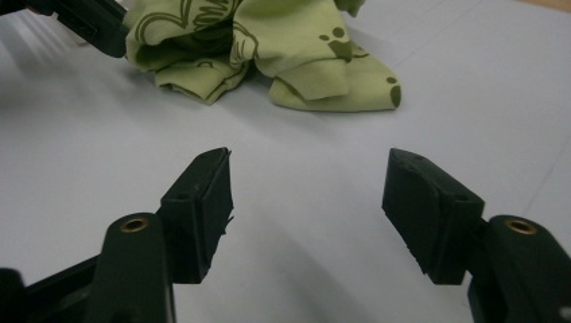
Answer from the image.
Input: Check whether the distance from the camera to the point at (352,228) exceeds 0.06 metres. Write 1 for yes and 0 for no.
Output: 1
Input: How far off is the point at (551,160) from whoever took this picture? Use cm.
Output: Estimated at 16.8 centimetres.
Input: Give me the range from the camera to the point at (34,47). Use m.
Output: 0.288 metres.
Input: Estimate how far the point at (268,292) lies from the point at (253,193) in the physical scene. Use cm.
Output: Best guess: 5.4 centimetres.
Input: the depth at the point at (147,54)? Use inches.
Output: It's 8.5 inches away.
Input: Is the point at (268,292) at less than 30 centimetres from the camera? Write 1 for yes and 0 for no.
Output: 1
